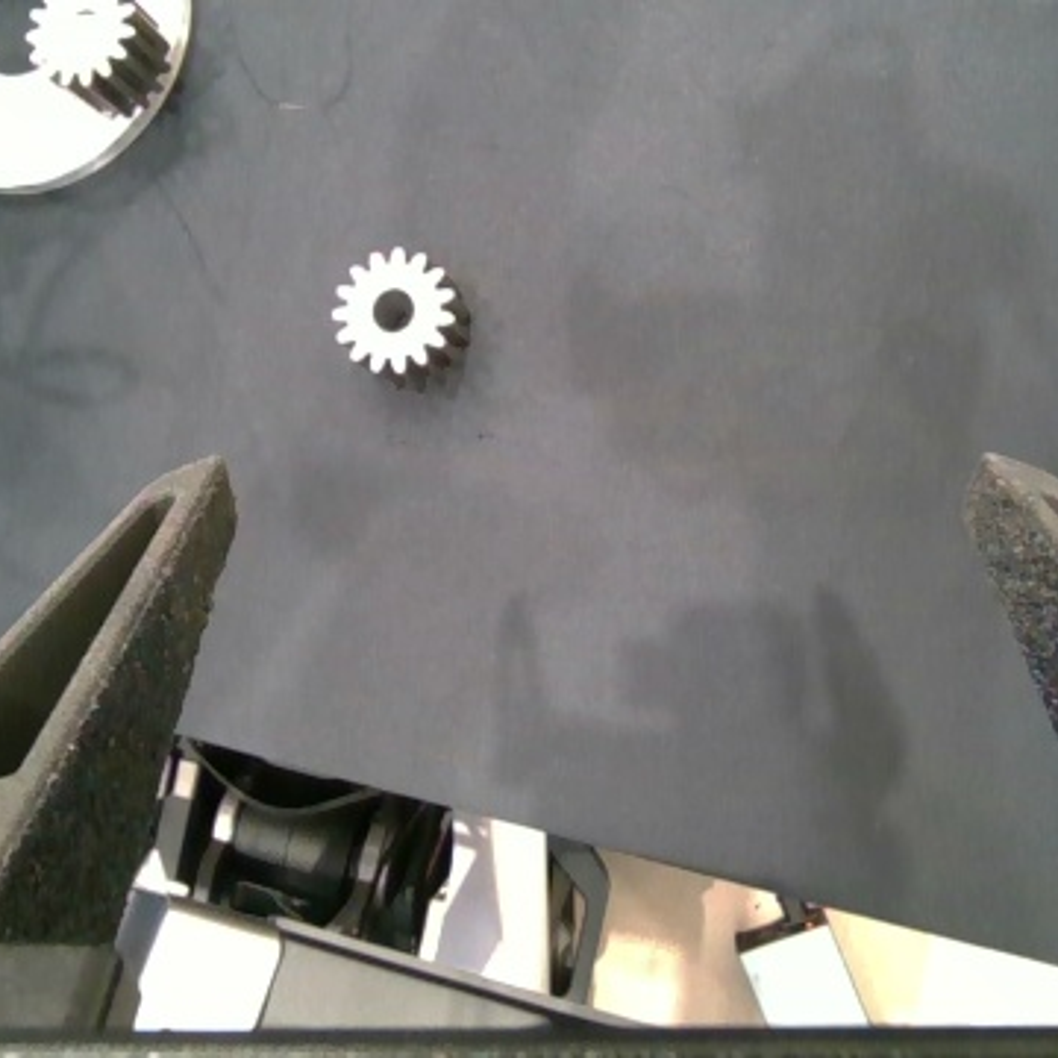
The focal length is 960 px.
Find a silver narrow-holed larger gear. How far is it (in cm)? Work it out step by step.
Pixel: (398, 312)
Opposite edges: (358, 266), (439, 367)
Size in pixels = √((439 - 358)² + (367 - 266)²) = 129 px
Real size ≈ 4.2 cm
Depth = focal length · real size / size in pixels = 960 · 4.2 / 129 = 31.3 cm
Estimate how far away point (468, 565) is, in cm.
33.2
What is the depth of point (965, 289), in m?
0.304
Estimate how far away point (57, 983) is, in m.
0.062
